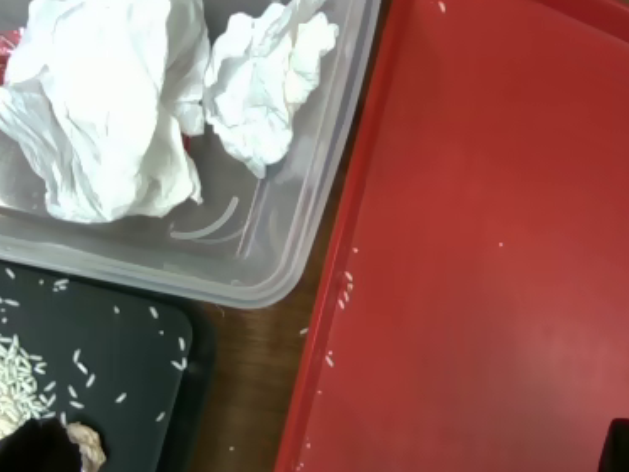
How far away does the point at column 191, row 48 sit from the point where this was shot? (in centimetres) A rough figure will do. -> 26 cm
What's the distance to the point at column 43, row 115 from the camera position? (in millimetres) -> 233 mm
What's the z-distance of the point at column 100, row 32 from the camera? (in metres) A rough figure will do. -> 0.23 m
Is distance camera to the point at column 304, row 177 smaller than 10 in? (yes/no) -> yes
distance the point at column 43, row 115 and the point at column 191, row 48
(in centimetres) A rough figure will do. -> 7 cm
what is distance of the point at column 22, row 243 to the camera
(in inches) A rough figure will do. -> 7 in
